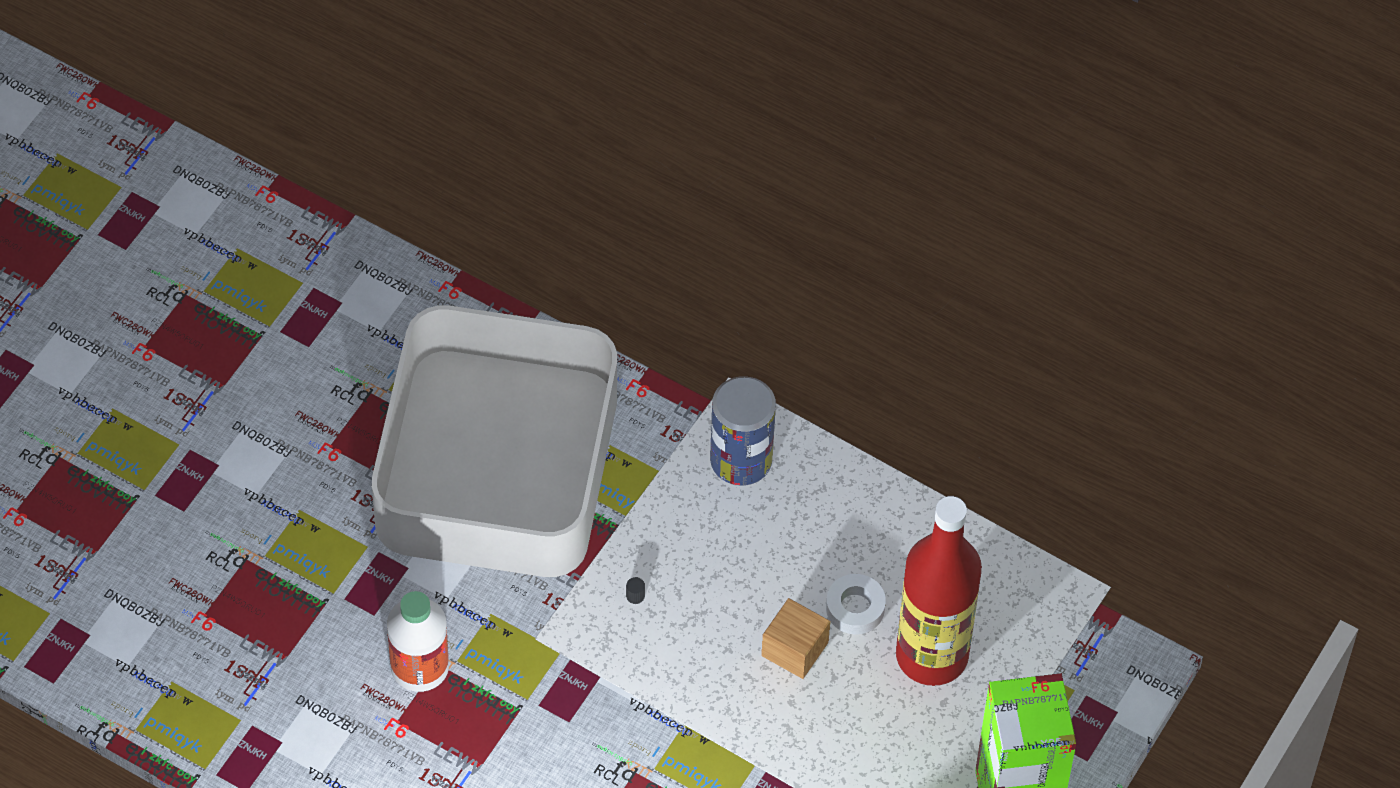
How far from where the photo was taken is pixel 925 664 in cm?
466.9

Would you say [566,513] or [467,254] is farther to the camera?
[467,254]

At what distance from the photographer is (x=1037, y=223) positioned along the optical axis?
19.848 feet

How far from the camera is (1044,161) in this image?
610.1 cm

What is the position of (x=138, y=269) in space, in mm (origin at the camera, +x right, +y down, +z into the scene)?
(-608, -135, 4951)

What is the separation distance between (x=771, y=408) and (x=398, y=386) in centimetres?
39.3

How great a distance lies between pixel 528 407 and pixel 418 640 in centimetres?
36.2

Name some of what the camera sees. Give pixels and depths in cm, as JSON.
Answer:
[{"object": "box", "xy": [1026, 734], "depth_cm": 445.7}, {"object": "bottle", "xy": [939, 600], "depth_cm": 454.9}]

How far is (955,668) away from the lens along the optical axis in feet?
15.38

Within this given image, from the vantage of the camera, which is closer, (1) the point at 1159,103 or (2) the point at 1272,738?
(2) the point at 1272,738

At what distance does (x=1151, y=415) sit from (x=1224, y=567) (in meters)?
0.24

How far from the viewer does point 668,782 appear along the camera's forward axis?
4.64m

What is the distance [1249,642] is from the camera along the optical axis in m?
5.73

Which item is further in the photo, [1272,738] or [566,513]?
[566,513]

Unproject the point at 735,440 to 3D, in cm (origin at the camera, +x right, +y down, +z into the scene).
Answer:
(3.7, 4.8, 474.1)

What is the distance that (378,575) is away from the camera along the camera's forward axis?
15.625ft

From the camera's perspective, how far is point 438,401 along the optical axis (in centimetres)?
486.9

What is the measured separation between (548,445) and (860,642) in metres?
0.40
